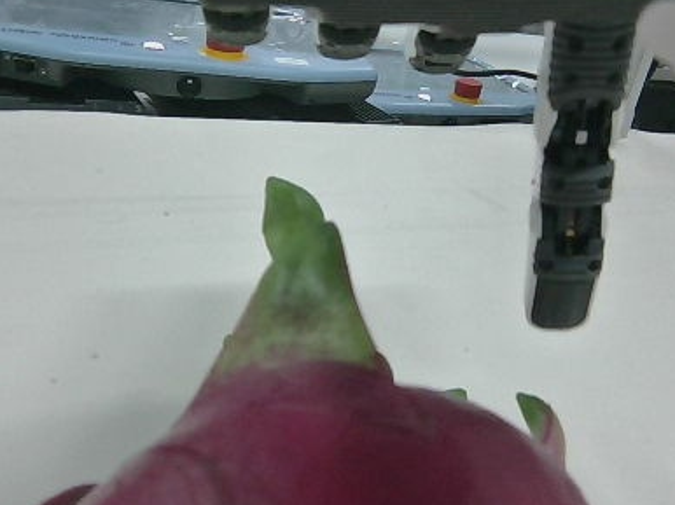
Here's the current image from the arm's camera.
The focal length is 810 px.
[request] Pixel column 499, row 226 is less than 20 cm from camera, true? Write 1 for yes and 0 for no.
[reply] 0
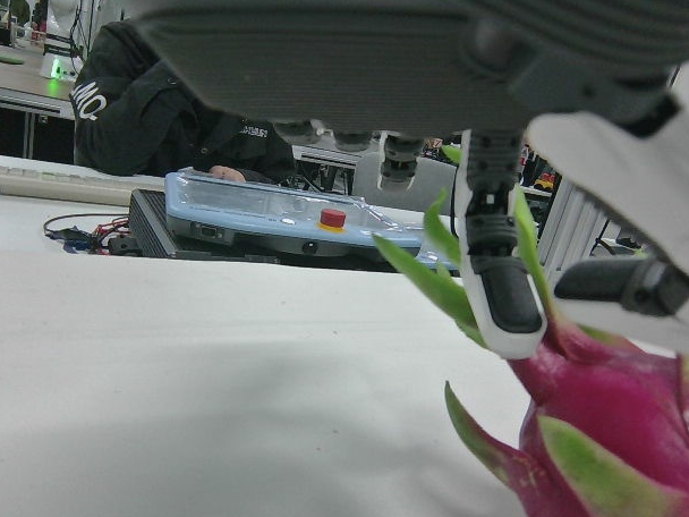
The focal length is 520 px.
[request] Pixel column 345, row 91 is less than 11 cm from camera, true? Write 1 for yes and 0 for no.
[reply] 1
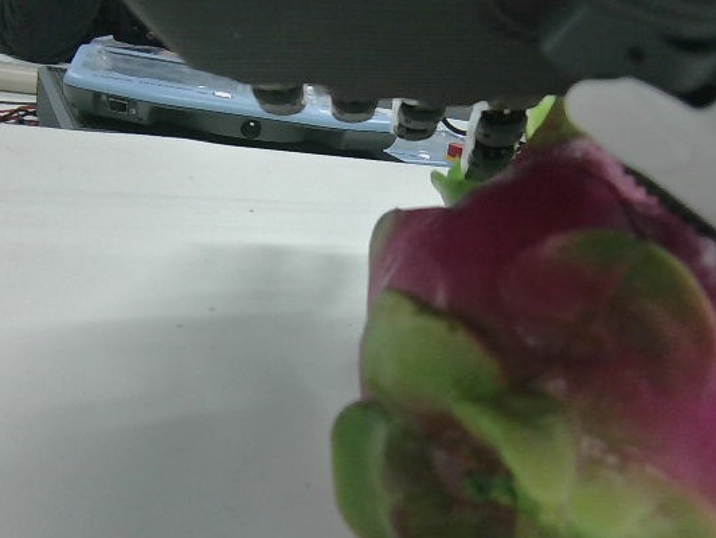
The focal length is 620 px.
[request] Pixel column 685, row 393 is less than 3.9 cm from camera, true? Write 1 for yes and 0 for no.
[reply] 0
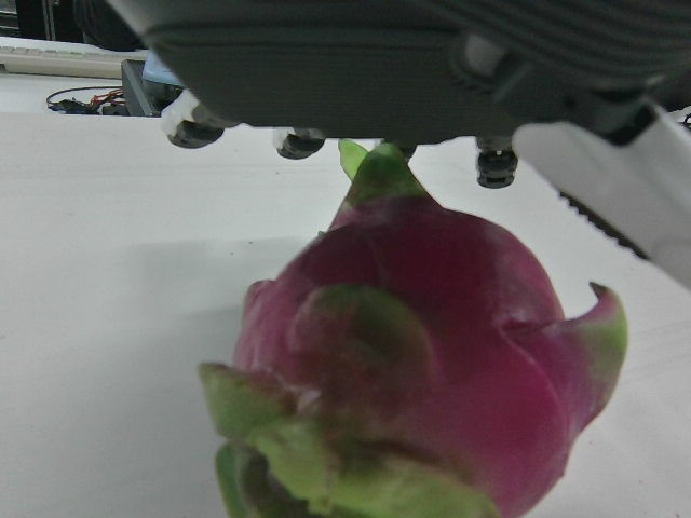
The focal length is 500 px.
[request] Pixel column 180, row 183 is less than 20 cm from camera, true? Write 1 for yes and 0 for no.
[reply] 0
